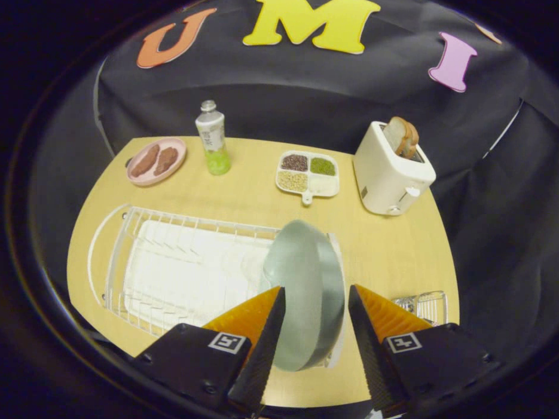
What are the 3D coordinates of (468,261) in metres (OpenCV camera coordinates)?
(0.784, 0.260, 0.485)

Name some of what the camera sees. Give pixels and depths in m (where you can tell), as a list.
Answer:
- basket (427, 306): 0.300 m
- desk (386, 251): 0.402 m
- rack (183, 269): 0.339 m
- plate (304, 293)

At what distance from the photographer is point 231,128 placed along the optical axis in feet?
2.058

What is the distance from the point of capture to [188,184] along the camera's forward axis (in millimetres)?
482

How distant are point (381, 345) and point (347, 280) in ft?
1.084

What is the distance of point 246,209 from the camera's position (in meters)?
0.445

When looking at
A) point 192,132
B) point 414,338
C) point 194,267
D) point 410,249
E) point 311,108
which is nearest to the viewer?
point 414,338

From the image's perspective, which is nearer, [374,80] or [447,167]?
[374,80]

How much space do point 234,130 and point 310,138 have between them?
0.280 meters

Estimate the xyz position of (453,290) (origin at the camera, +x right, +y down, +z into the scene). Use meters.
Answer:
(0.464, 0.264, 0.317)

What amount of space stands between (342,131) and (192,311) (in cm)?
71.3

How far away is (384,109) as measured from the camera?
0.472 m

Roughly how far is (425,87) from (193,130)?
83.6cm

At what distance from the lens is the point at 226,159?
485 mm

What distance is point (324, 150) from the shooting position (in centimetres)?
61.9

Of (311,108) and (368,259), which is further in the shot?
(311,108)

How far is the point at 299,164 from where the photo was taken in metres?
0.548

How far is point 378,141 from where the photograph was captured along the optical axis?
38.0 cm
